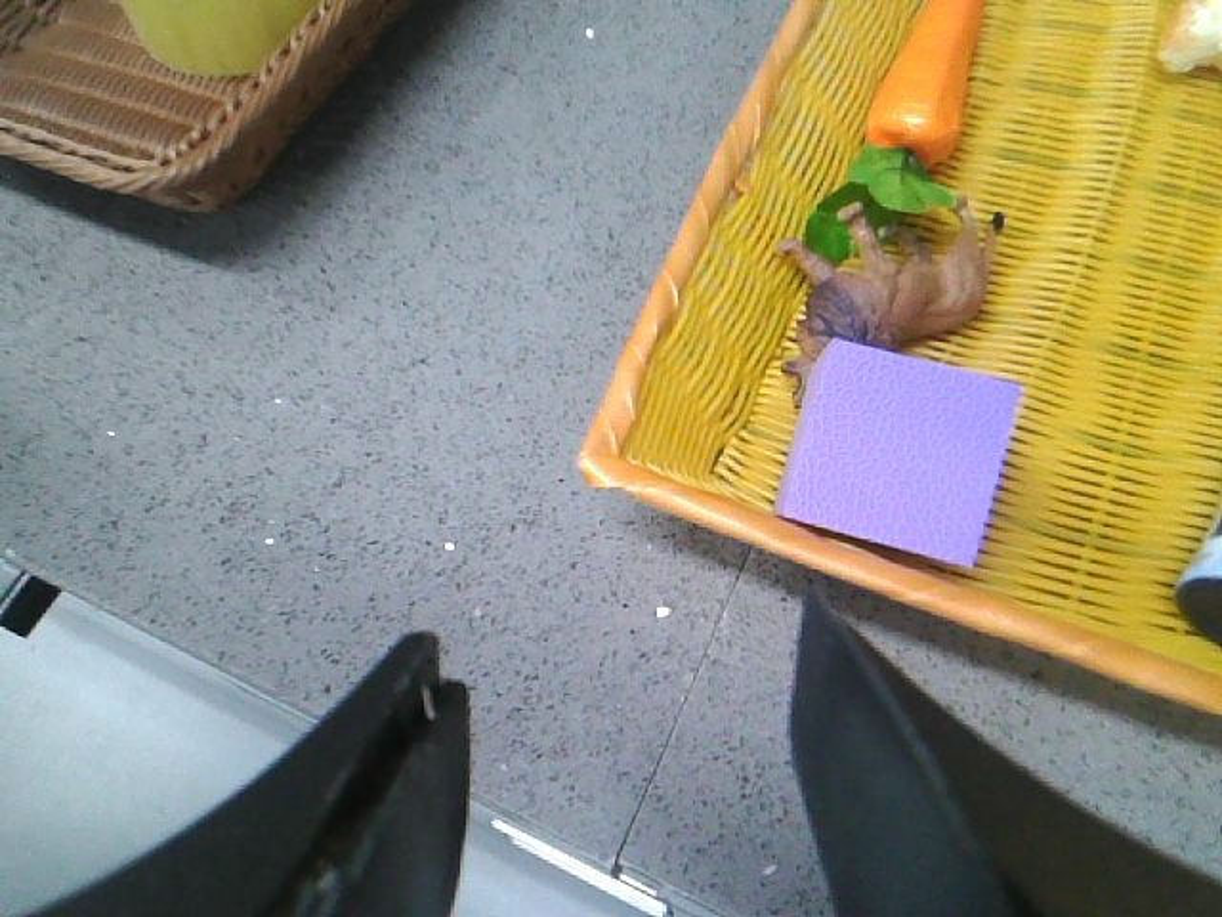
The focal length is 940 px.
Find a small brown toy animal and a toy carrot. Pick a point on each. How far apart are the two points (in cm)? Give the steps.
Small brown toy animal: at (900, 298), depth ~ 36.5 cm
Toy carrot: at (927, 77), depth ~ 41.4 cm
Gap in the image plane ~ 10.7 cm
Depth gap = 41.4 - 36.5 = 4.9 cm
Total distance = sqrt(gap in the image plane**2 + depth gap**2) = sqrt(10.7**2 + 4.9**2) = 11.8 cm
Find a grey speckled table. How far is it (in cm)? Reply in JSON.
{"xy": [422, 383], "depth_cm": 41.0}
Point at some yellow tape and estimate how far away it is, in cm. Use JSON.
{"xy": [210, 29], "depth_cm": 46.7}
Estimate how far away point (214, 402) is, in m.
0.413
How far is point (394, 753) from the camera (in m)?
0.088
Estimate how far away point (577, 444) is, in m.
0.390
